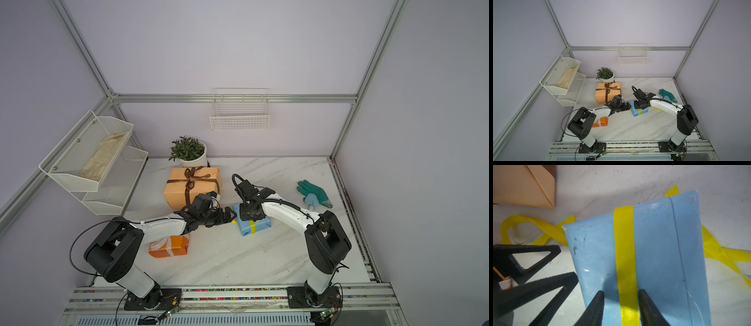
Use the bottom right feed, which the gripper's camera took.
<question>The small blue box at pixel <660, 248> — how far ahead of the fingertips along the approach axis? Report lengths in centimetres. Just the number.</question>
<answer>1.1</answer>
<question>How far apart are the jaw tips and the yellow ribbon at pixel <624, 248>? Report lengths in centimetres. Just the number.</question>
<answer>4.7</answer>
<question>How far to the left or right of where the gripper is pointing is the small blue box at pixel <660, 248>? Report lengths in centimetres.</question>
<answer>3.6 right</answer>
